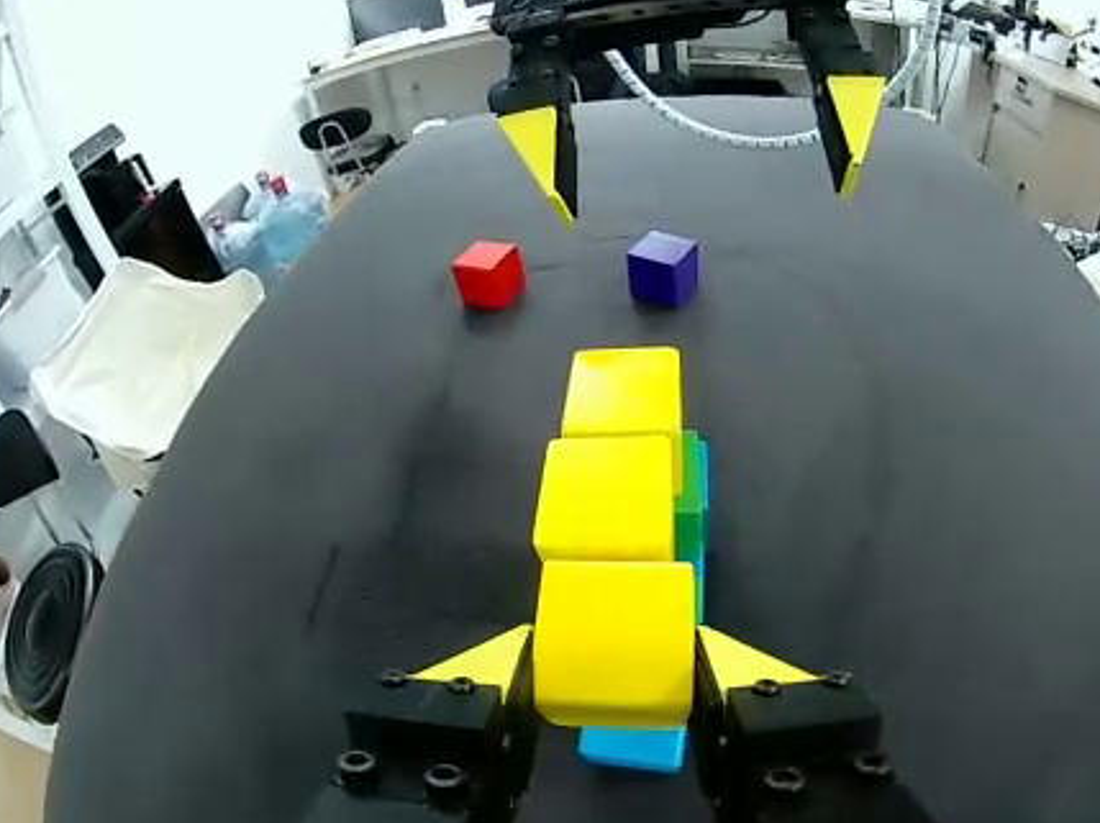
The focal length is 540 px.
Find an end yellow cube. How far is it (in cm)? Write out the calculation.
Position in the image: (624, 390)
Opposite edges: (562, 419), (680, 419)
Size in pixels = 680 - 562 = 118 px
Actual size ~ 3.0 cm
Distance = focal length * actual size / size in pixels = 540 * 3.0 / 118 = 13.7 cm
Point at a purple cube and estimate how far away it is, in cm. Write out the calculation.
Position in the image: (665, 262)
Opposite edges: (629, 269), (698, 269)
Size in pixels = 698 - 629 = 69 px
Actual size ~ 3.9 cm
Distance = focal length * actual size / size in pixels = 540 * 3.9 / 69 = 30.5 cm
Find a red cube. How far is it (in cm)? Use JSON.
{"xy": [488, 270], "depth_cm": 29.9}
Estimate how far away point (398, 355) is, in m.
0.305
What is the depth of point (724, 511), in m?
0.217
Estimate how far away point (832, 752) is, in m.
0.065
